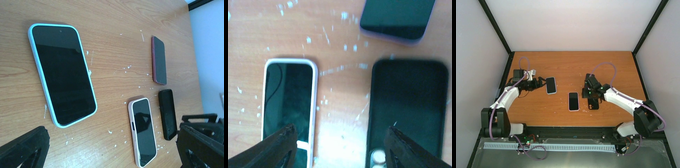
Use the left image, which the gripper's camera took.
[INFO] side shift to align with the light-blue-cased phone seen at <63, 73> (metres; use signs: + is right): -0.074
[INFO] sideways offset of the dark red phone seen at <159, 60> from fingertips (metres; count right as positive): +0.144
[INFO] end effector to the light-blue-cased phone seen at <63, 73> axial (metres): 0.121
